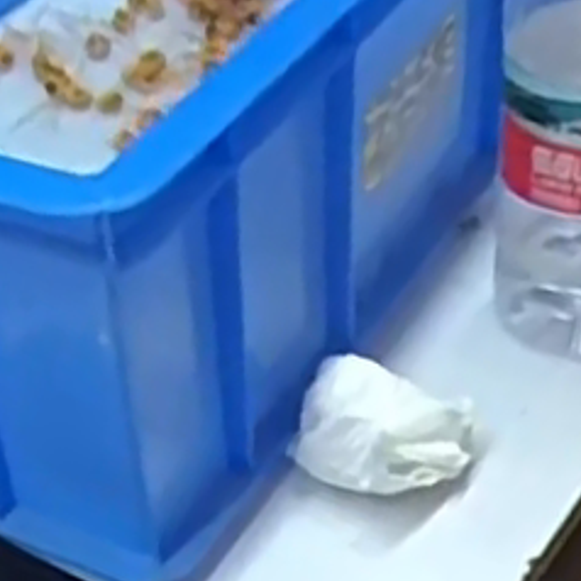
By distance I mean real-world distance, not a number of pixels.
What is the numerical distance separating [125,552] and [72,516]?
0.022m

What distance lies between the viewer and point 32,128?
61.0cm

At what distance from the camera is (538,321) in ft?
1.660

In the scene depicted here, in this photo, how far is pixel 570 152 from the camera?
1.490ft

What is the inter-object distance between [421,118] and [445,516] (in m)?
0.155

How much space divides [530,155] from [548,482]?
106 mm

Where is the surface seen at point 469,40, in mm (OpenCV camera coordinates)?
(66, -92, 537)

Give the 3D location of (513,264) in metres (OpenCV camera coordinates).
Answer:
(0.080, -0.009, 0.513)

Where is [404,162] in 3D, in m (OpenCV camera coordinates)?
(0.041, -0.046, 0.520)

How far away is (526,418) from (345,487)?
0.077 metres

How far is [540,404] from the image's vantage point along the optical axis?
1.596ft

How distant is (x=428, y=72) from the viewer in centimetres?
51.4

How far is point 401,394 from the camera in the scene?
17.50 inches

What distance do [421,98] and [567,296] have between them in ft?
0.289

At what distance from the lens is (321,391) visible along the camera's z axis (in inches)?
17.44

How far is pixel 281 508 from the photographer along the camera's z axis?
0.438 meters

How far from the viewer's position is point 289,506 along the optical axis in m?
0.439
